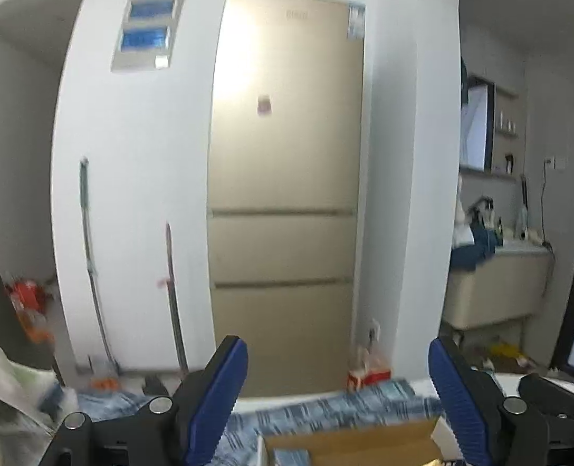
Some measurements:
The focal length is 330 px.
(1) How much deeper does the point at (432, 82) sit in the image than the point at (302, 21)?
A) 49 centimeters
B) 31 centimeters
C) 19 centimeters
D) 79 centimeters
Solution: C
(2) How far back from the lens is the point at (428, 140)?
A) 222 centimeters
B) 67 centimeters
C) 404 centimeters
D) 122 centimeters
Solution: D
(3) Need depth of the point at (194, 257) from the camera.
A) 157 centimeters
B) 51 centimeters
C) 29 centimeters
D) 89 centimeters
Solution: A
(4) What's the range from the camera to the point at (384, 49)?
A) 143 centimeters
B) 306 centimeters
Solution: A
